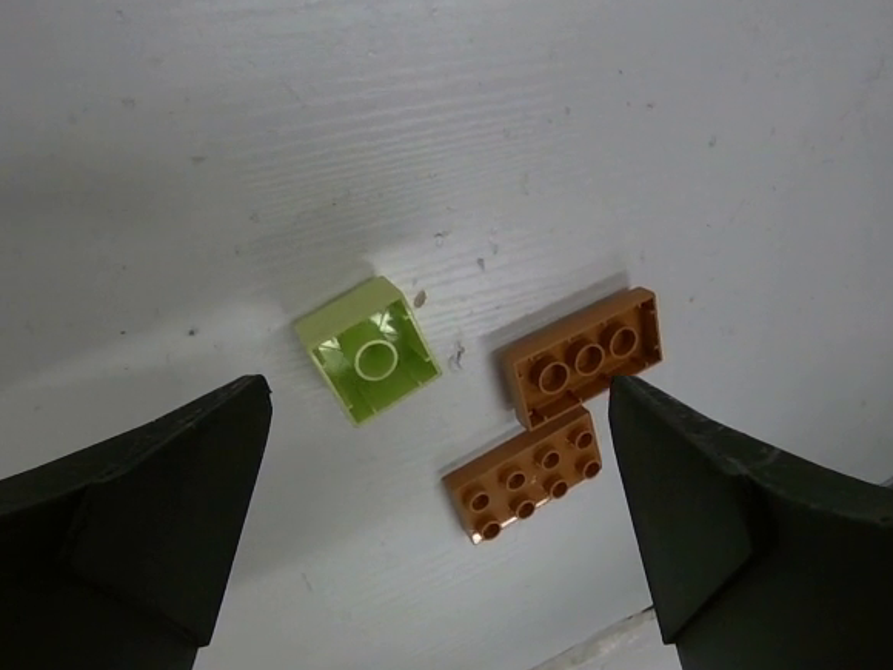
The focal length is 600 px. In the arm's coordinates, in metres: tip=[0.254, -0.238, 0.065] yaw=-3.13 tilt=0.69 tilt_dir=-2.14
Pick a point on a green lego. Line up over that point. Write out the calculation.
Green lego: pixel (364, 341)
Where the gripper would land: (391, 344)
Gap right in the picture ≈ -0.008 m
Gap up in the picture ≈ 0.002 m
Picture right, in the arm's axes = (cos(yaw), sin(yaw)) = (cos(-3.13), sin(-3.13)) = (-1.000, -0.012)
Picture up, in the arm's axes = (-sin(yaw), cos(yaw)) = (0.012, -1.000)
Move = gap right · picture right + gap up · picture up = -0.008 · (-1.000, -0.012) + 0.002 · (0.012, -1.000) = (0.008, -0.002) m
New position = tip + move = (0.254, -0.238) + (0.008, -0.002) = (0.262, -0.240) m
Length of the move = √(0.008² + (-0.002)²) = 0.008 m
Lined up before moving (within 0.02 m)? 0.008 < 0.02, so yes
